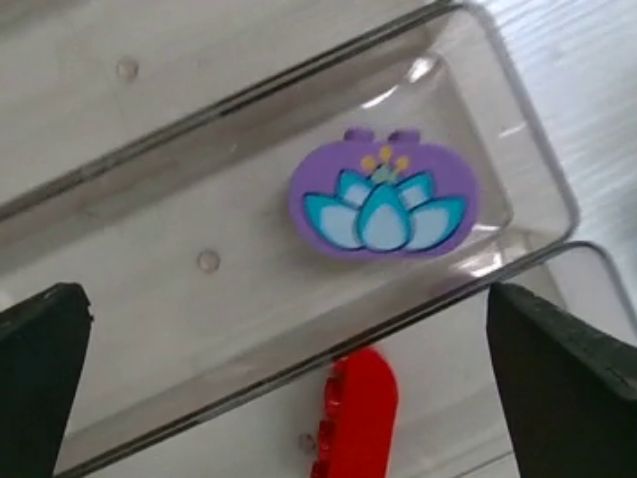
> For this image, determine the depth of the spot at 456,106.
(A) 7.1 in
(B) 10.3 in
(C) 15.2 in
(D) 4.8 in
B
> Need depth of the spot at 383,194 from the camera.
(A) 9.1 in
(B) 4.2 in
A
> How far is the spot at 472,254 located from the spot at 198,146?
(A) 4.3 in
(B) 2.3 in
A
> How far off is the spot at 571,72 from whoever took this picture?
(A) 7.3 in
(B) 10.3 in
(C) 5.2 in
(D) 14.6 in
B
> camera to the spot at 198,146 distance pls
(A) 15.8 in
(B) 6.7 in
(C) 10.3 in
C
